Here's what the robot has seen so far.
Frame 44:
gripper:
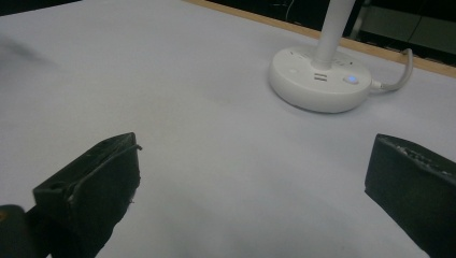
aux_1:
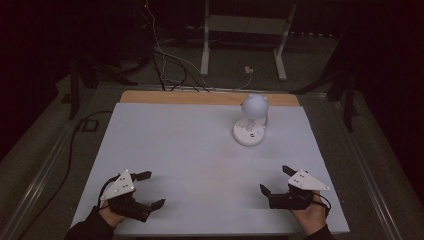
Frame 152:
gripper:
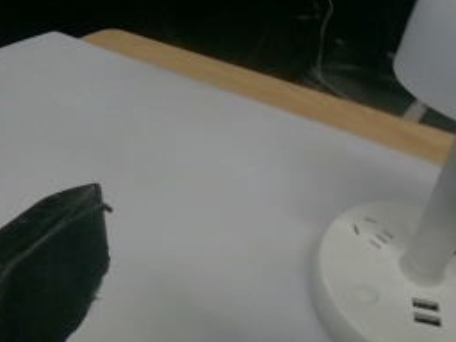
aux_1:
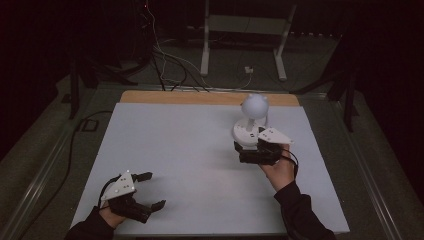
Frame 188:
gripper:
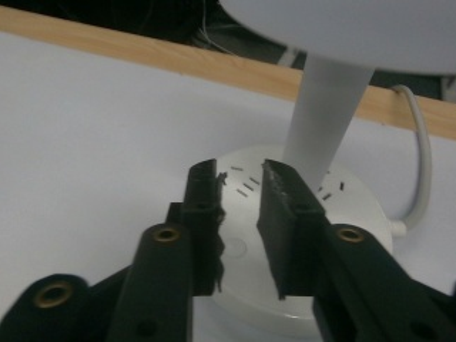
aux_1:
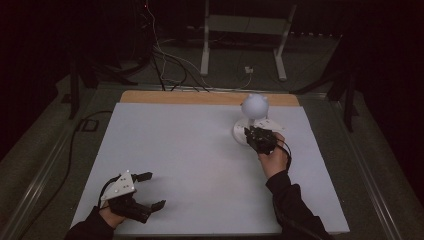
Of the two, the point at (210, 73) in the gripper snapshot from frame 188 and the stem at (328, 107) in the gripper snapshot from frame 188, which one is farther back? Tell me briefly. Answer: The point at (210, 73) in the gripper snapshot from frame 188 sits farther back.
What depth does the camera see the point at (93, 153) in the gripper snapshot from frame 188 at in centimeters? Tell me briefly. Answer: Its depth is about 24 centimetres.
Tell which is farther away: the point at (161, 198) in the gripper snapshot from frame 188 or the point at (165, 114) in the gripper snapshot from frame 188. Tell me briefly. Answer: The point at (165, 114) in the gripper snapshot from frame 188 is the farther one.
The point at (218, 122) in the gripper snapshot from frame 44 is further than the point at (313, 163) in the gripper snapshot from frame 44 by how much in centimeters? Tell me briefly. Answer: Approximately 4 centimetres.
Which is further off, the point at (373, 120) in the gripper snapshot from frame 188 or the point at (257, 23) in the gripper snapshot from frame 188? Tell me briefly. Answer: the point at (373, 120) in the gripper snapshot from frame 188
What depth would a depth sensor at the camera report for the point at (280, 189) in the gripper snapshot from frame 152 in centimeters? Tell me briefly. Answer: Its depth is about 31 centimetres.
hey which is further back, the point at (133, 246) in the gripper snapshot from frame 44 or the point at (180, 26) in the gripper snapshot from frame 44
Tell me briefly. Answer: Looks like the point at (180, 26) in the gripper snapshot from frame 44.
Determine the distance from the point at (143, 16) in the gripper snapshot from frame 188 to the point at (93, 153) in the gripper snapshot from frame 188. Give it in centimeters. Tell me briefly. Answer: Around 132 centimetres, point to point.
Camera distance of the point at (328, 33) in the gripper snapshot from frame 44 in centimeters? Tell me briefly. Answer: The depth is 25 centimetres.
